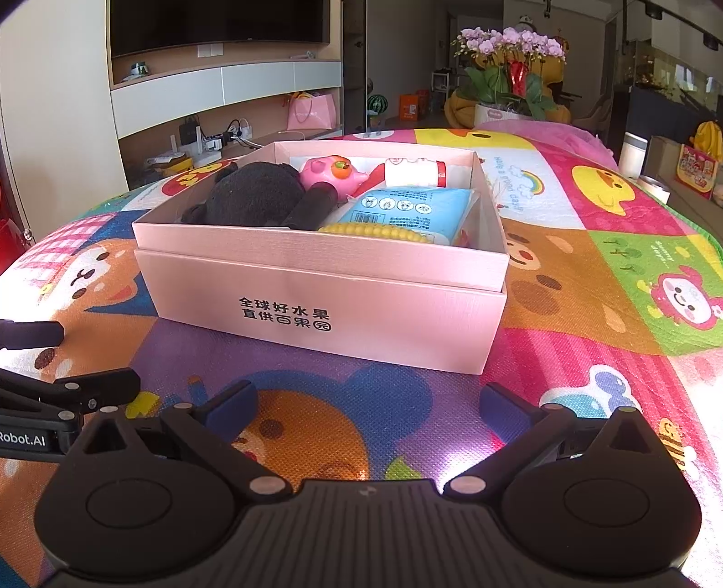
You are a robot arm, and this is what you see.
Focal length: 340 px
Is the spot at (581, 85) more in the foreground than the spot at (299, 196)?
Nope.
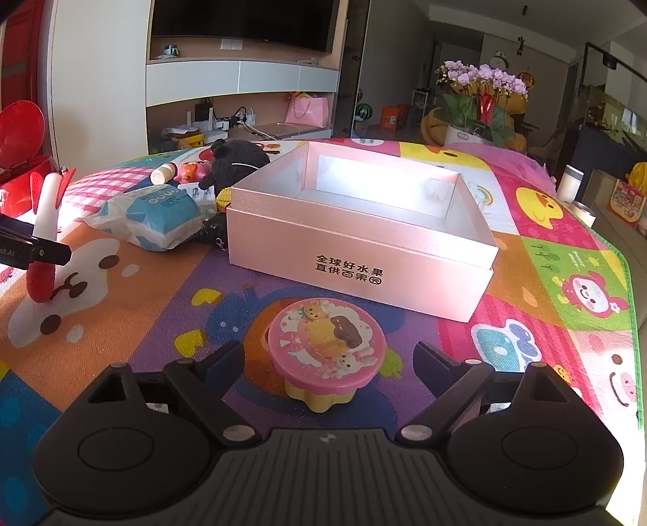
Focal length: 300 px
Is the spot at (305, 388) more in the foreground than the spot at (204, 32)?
Yep.
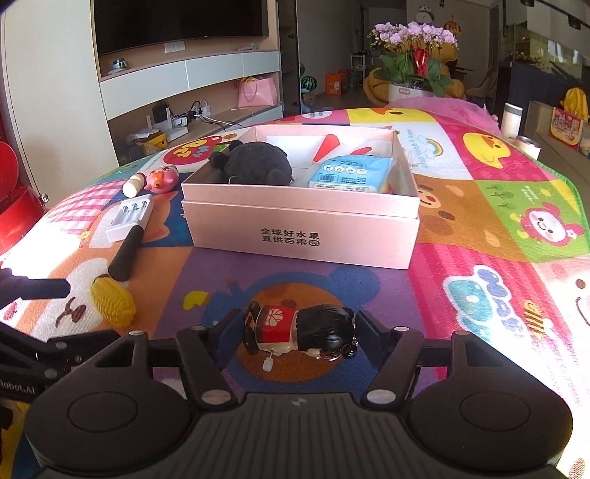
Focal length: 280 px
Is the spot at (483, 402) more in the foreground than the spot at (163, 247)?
Yep.
